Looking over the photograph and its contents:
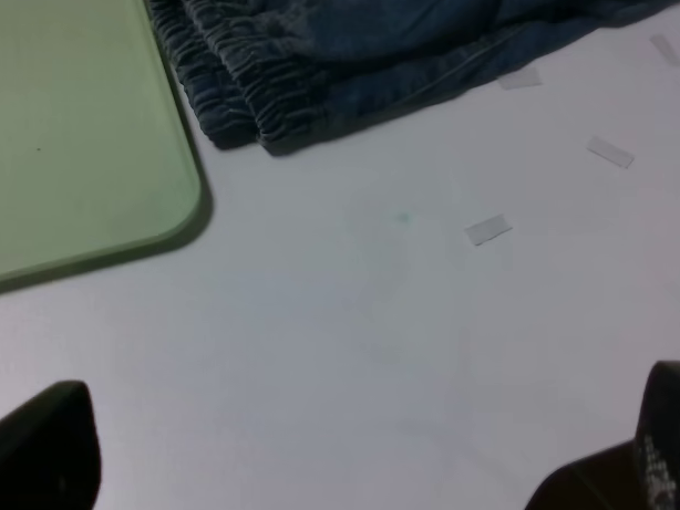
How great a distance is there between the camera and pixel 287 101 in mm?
409

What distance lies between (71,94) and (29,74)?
0.03m

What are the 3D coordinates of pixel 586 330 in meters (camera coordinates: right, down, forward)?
(0.139, 0.042, 0.384)

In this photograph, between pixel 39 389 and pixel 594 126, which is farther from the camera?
pixel 594 126

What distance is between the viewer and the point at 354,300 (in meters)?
0.38

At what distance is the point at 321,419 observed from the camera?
34.6cm

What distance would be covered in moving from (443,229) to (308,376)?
0.405 feet

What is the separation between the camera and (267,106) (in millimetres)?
405

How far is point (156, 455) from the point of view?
0.33 m

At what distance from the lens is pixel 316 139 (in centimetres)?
43.0

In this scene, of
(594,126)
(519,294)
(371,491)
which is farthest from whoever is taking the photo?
(594,126)

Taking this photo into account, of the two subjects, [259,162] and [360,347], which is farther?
[259,162]

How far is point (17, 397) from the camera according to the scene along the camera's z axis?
339mm

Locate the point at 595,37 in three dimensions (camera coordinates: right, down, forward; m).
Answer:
(0.186, -0.159, 0.497)

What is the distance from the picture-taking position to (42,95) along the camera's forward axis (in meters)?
0.42

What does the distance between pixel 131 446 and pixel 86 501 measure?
9.60 inches

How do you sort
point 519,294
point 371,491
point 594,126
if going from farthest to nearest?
1. point 594,126
2. point 519,294
3. point 371,491

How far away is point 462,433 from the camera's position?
13.77 inches

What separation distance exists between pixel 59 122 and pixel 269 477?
0.820 feet

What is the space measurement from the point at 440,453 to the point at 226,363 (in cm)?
11.9

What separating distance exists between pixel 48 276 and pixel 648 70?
42.1 cm

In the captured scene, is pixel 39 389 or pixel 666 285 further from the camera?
pixel 666 285

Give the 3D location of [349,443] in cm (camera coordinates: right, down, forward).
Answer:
(0.5, 9.5, 34.2)
